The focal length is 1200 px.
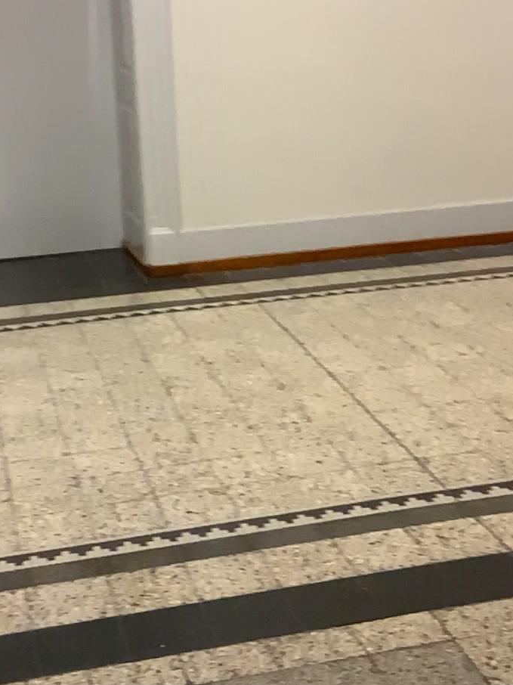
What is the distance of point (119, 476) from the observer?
3.66 metres

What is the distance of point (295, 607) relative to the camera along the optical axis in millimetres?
2916

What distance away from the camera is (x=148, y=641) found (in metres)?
2.78

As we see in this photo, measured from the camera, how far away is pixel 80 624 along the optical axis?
113 inches

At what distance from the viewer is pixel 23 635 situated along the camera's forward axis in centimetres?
283

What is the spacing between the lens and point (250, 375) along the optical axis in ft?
14.7

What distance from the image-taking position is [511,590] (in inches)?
116

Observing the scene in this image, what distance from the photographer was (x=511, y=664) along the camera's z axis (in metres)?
2.66

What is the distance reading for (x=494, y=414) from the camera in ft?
13.3
